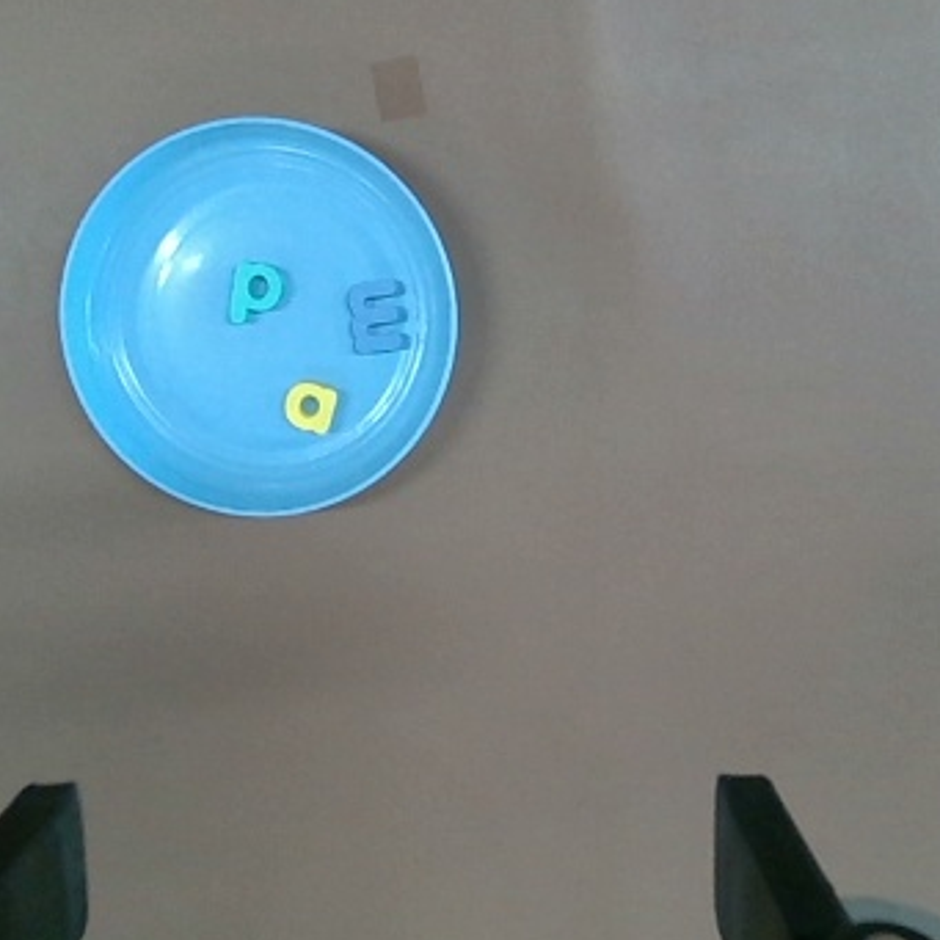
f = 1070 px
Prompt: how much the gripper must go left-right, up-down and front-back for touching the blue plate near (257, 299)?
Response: left: 99 millimetres / up: 77 millimetres / forward: 388 millimetres

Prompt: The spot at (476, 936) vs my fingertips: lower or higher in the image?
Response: lower

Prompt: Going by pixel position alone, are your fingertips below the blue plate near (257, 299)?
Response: yes

